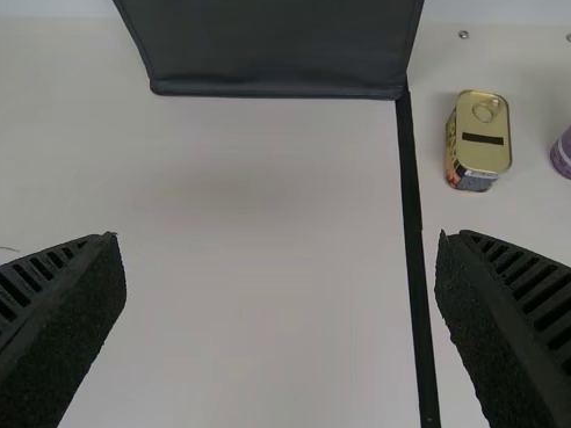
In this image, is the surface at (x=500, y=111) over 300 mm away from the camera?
Yes
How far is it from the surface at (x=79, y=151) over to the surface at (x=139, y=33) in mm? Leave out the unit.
148
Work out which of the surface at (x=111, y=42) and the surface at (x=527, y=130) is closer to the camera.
surface at (x=527, y=130)
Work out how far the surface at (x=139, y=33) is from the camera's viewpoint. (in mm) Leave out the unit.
469
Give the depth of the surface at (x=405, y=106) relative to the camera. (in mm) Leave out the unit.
528
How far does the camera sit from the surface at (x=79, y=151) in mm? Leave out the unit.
519
